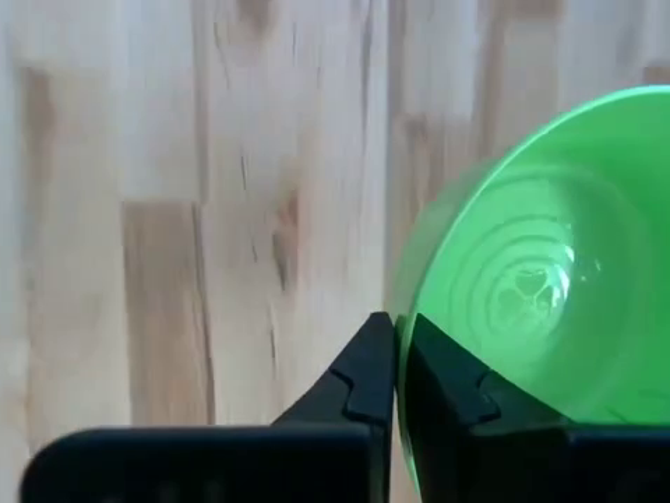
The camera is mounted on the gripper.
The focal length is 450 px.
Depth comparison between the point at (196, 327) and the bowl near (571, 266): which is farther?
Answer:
point at (196, 327)
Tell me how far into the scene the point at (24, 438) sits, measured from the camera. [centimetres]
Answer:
23.2
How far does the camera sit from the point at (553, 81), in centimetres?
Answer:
21.8
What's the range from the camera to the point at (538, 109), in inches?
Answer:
8.6
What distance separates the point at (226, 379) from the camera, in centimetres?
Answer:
23.1
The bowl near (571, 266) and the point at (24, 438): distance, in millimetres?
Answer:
264
